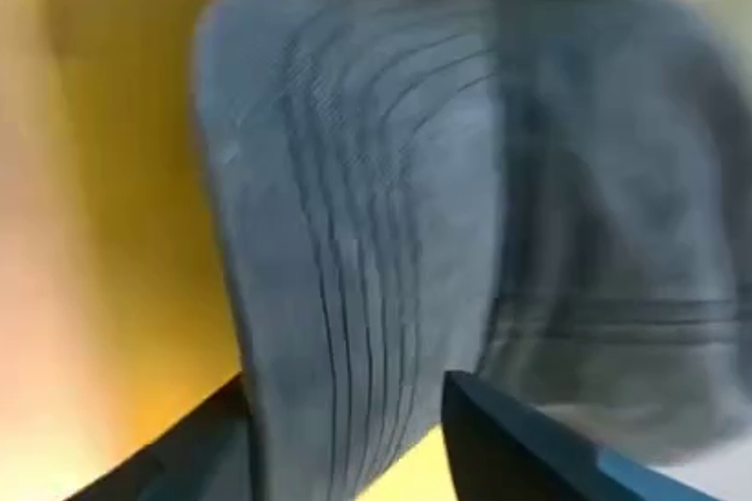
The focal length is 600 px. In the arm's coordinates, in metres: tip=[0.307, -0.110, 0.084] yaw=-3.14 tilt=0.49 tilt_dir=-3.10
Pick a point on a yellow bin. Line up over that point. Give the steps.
Yellow bin: pixel (119, 196)
Spot straight below the gripper: (193, 270)
Error right in the image: about -0.022 m
Error up in the image: about 0.026 m
Image right, in the arm's axes = (cos(yaw), sin(yaw)) = (cos(-3.14), sin(-3.14)) = (-1.000, -0.002)
Image up, in the arm's axes = (-sin(yaw), cos(yaw)) = (0.002, -1.000)
Move = error right * image right + error up * image up = -0.022 * (-1.000, -0.002) + 0.026 * (0.002, -1.000) = (0.022, -0.026) m
Target = tip + move = (0.307, -0.110) + (0.022, -0.026) = (0.329, -0.136) m
Distance to move = sqrt(0.022^2 + (-0.026)^2) = 0.034 m
Lined up before the move (within 0.02 m)? 0.034 >= 0.02, so no
